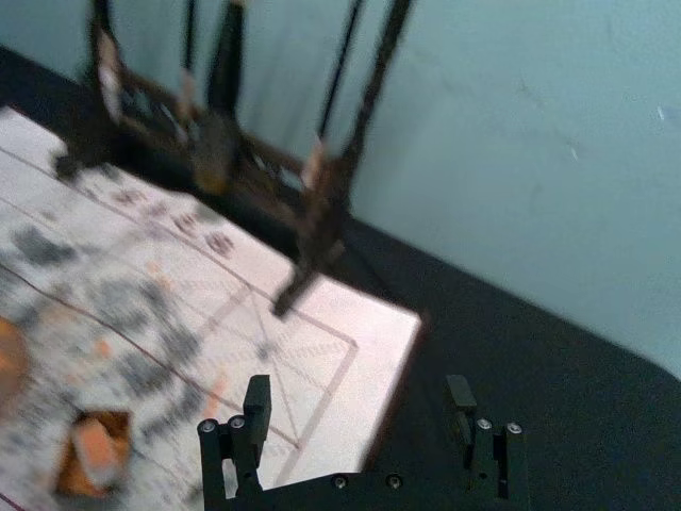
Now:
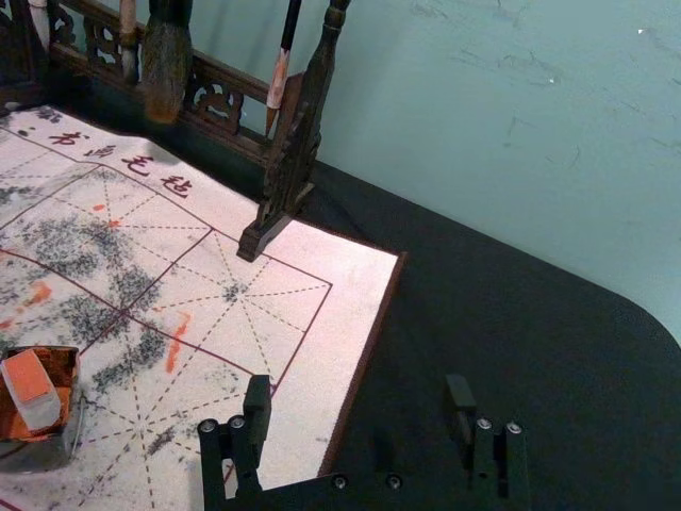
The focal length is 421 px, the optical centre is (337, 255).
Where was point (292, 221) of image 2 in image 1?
[321, 280]
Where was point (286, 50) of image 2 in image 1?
[321, 137]
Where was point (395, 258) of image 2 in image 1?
[417, 317]
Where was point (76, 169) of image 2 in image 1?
[133, 228]
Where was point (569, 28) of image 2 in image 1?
[591, 108]
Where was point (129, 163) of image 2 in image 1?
[179, 222]
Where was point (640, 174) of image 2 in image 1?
[665, 244]
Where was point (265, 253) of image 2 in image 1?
[295, 312]
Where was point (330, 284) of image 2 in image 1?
[354, 343]
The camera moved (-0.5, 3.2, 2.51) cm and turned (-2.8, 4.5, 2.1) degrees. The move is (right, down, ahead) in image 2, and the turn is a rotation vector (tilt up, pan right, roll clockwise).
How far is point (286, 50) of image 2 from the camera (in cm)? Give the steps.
Same point in image 1: (321, 137)
Lens distortion: small
With the camera's turn undone = (321, 137) rotated by (2.8, -4.5, -2.1) degrees = (282, 115)
Shift in y = 115 - 50 = 65 px
Pixels from centre = 115 - 255 = -140 px
Depth = (focal length * move down - pixels from centre * move ahead) / shift = (421 * 3.2 - (-140) * 2.51) / 65 = (1347.2 - (-351.4)) / 65 = 1698.6 / 65 = 26.1 cm
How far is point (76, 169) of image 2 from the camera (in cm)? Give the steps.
Same point in image 1: (133, 228)
Lens distortion: small
With the camera's turn undone = (133, 228) rotated by (2.8, -4.5, -2.1) degrees = (88, 214)
Shift in y = 214 - 169 = 45 px
Pixels from centre = 214 - 255 = -41 px
Depth = (focal length * move down - pixels from centre * move ahead) / shift = (421 * 3.2 - (-41) * 2.51) / 45 = (1347.2 - (-102.91)) / 45 = 1450.11 / 45 = 32.2 cm
